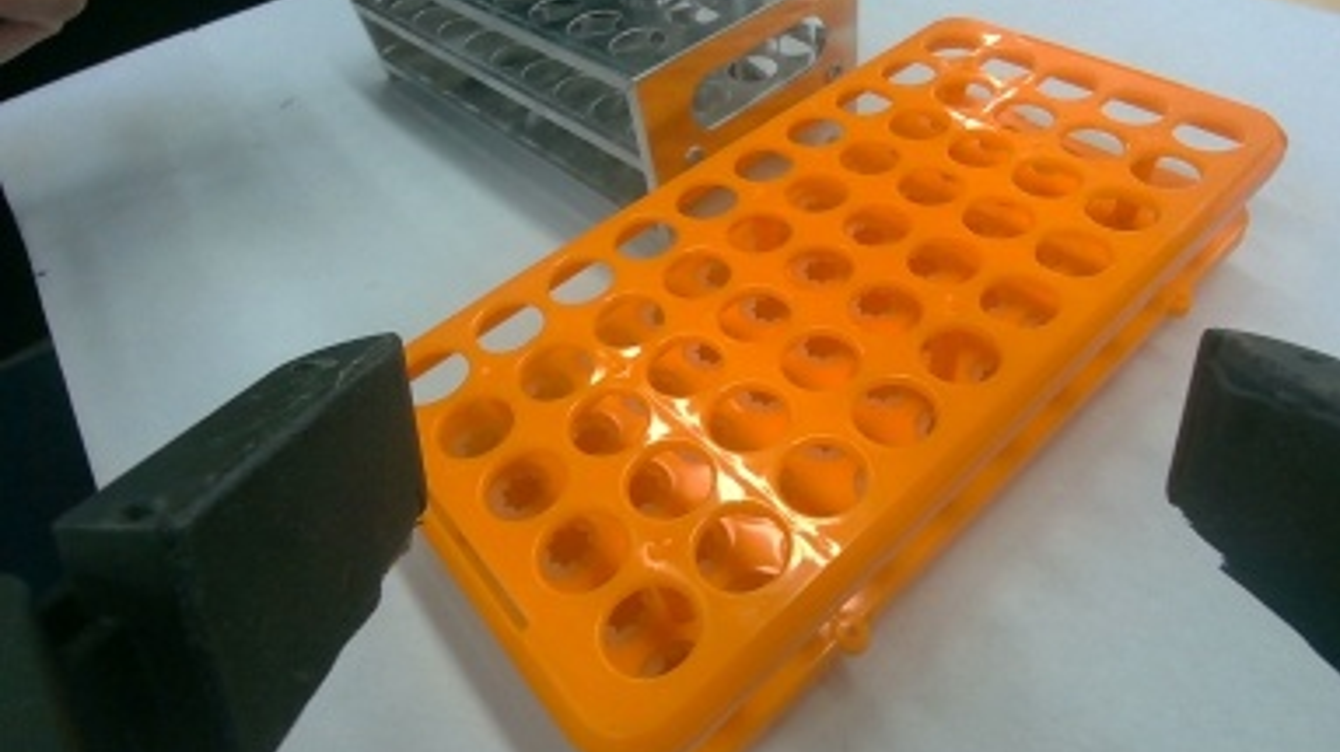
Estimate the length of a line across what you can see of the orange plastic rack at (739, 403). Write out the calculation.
Real span ≈ 12.4 cm
Opposite edges: (700, 170), (983, 503)
Span in the image = √((983 − 700)² + (503 − 170)²) = 437 px
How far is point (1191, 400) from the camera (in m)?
0.080
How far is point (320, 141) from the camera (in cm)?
36.9
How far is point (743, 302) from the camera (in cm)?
19.4
